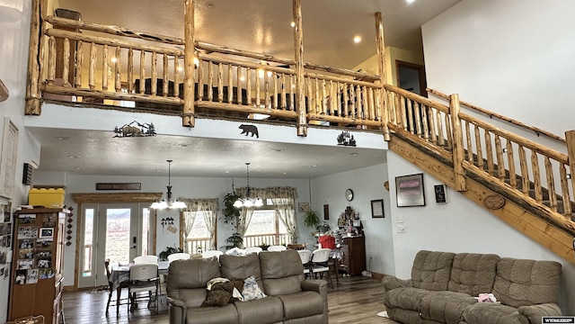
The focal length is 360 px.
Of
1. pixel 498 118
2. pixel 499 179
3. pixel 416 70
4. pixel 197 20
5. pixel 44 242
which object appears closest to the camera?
pixel 44 242

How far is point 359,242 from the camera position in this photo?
9203 millimetres

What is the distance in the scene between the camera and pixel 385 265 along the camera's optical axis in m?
8.64

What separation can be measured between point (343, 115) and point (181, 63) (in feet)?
13.9

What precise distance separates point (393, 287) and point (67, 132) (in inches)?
191

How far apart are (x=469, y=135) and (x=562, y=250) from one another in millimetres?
1833

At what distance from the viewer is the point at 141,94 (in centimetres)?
478

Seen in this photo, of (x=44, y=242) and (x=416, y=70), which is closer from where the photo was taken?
(x=44, y=242)

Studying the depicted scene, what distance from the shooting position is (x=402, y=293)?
5023 millimetres

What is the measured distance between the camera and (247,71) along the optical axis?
18.1 feet

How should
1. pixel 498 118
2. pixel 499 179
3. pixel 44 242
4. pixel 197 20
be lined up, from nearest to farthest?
pixel 44 242 → pixel 499 179 → pixel 498 118 → pixel 197 20

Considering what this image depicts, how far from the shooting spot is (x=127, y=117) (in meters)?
4.67

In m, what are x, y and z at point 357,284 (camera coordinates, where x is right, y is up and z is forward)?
(1.53, -2.69, 8.01)

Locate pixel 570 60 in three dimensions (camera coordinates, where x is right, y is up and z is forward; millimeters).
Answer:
(3883, 1389, 5016)

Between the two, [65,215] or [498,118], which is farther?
[498,118]

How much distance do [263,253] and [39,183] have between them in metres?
6.07

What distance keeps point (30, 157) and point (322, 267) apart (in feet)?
18.1

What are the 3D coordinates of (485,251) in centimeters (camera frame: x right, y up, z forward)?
(270, -122, 497)

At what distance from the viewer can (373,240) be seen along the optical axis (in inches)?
358

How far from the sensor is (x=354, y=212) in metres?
9.78

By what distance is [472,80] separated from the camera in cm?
648

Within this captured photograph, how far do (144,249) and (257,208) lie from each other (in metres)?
3.31
